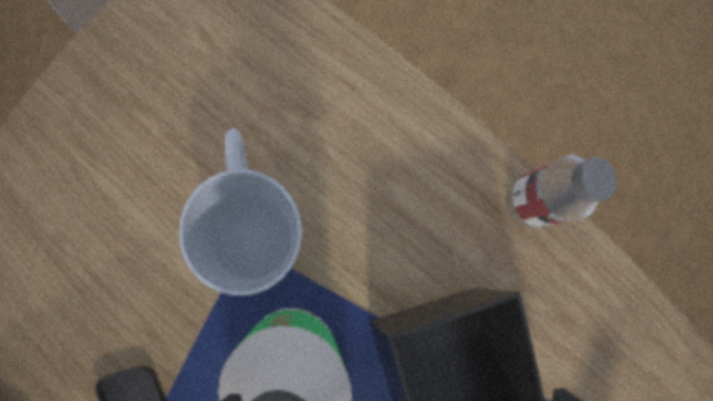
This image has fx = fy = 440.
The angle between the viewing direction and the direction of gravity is 11°.
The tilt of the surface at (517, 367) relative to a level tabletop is 90°.
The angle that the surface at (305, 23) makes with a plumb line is 90°.
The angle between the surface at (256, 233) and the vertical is 90°.
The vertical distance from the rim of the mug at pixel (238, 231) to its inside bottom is 0.060 m.
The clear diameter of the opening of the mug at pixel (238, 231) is 0.074 m.
